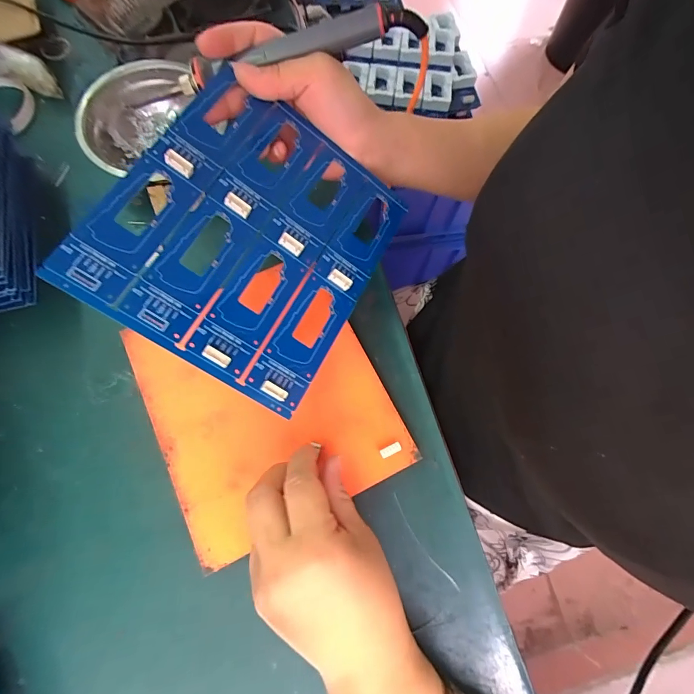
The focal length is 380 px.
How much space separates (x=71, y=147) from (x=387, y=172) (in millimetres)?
309

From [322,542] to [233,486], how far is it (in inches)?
3.97

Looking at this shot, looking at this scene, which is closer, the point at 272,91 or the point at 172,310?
the point at 172,310

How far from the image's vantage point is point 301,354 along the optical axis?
0.253 m

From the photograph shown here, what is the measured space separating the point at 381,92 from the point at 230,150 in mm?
409

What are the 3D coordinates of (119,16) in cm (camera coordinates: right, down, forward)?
(-22.2, -32.3, 37.4)

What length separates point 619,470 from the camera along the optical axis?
0.478ft

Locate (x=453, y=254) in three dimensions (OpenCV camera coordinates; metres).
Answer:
(0.269, -0.233, 0.966)

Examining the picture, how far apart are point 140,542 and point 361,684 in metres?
0.180

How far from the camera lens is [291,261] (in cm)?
25.8

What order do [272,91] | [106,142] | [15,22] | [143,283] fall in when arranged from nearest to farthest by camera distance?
[143,283] < [272,91] < [106,142] < [15,22]

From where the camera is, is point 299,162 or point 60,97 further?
point 60,97

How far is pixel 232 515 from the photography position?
261 mm

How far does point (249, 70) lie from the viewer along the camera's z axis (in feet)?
0.820

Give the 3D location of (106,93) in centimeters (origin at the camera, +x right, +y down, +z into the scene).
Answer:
(-22.1, -23.2, 35.1)

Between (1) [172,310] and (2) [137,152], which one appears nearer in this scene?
(1) [172,310]

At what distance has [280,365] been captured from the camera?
0.246m

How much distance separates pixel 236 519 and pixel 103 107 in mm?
380

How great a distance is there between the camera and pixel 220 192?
0.244m

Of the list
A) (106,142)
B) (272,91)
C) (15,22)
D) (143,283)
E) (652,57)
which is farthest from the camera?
(15,22)

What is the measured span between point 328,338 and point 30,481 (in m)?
0.244

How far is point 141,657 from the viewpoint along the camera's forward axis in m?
0.246

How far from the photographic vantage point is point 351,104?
26.4cm
